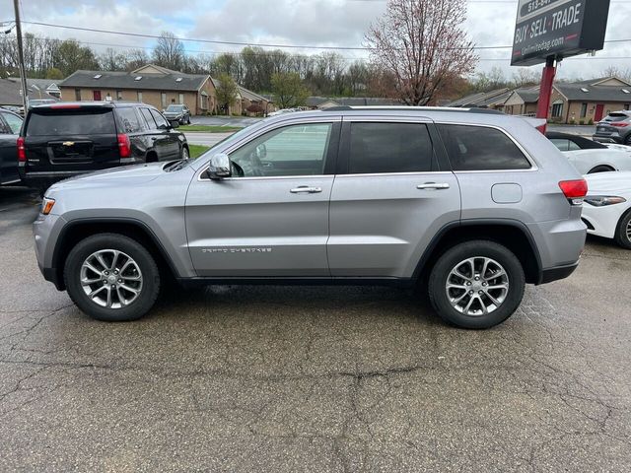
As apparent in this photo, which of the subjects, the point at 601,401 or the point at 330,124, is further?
the point at 330,124

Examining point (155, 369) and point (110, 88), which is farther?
point (110, 88)

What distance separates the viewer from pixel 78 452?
2.53 metres

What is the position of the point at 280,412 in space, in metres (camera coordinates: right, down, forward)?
(-0.21, 1.06, 2.90)

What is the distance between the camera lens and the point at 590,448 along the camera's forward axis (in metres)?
2.59

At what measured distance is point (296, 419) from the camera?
283 centimetres

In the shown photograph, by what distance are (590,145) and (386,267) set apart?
8467 millimetres

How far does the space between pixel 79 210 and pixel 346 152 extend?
221cm

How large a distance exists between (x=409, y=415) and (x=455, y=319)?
1327 millimetres

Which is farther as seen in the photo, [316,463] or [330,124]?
[330,124]

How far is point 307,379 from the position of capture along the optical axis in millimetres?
3256

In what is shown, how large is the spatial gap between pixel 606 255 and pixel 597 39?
20.6 feet

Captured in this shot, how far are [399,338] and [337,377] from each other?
0.81 meters

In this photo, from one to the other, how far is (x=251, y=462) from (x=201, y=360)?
1.19 meters

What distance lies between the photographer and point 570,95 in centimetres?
6069

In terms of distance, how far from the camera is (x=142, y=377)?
10.7ft

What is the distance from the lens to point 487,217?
149 inches

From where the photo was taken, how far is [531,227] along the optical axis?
3787 mm

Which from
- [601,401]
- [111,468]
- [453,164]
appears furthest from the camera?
[453,164]

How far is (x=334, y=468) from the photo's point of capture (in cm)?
243

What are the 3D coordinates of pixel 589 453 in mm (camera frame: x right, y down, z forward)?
(1450, 1152, 2547)

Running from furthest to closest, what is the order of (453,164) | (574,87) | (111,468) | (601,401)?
1. (574,87)
2. (453,164)
3. (601,401)
4. (111,468)

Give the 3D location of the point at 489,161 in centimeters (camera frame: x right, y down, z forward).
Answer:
(140, -61, 387)
